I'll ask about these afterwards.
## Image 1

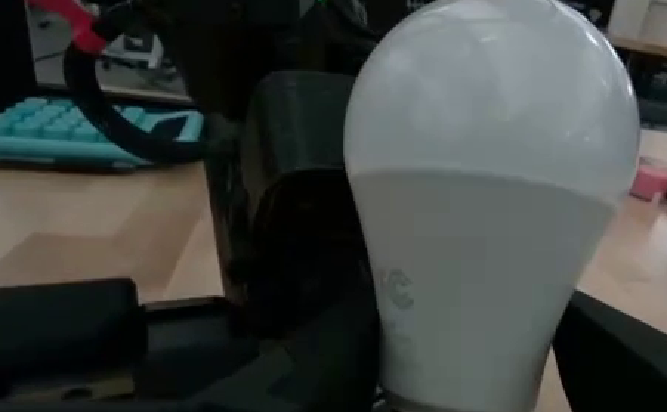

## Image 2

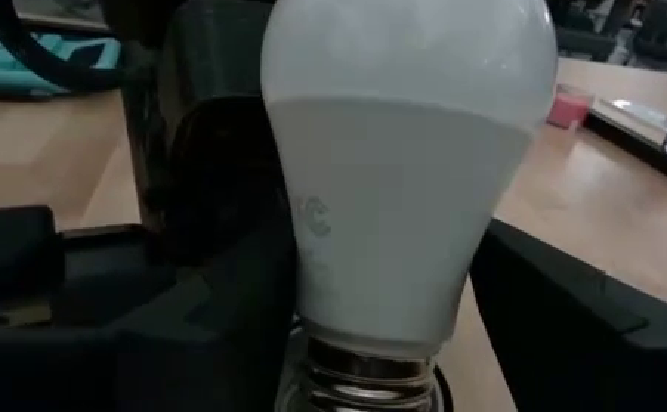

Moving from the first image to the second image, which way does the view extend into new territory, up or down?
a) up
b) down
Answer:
b)
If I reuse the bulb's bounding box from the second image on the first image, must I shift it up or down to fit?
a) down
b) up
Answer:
a)
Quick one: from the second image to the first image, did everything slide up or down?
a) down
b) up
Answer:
a)
